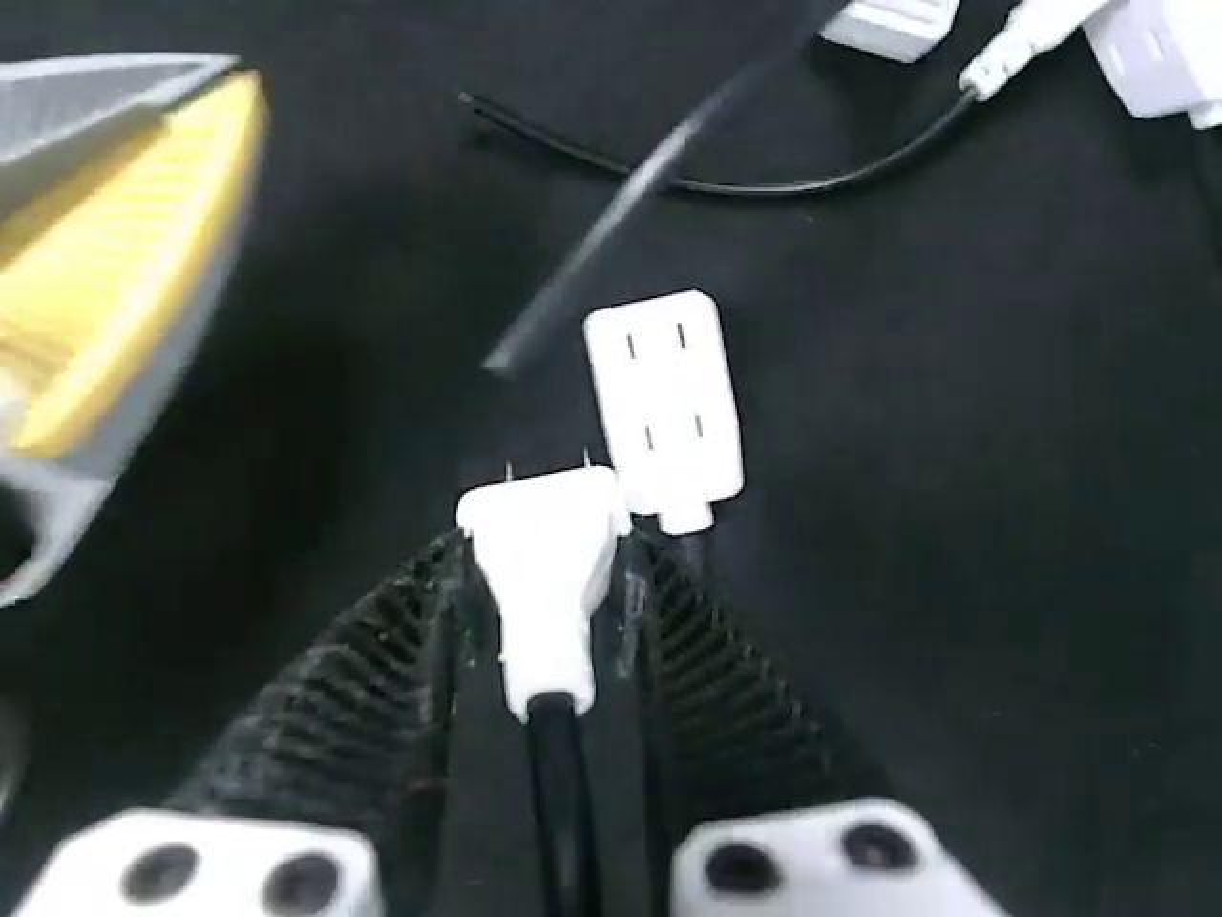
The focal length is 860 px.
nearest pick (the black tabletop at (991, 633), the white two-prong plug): The white two-prong plug
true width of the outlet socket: 3.2 cm
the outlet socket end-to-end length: 5.7 cm
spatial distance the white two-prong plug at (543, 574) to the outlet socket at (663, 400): 8.7 cm
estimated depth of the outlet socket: 20.4 cm
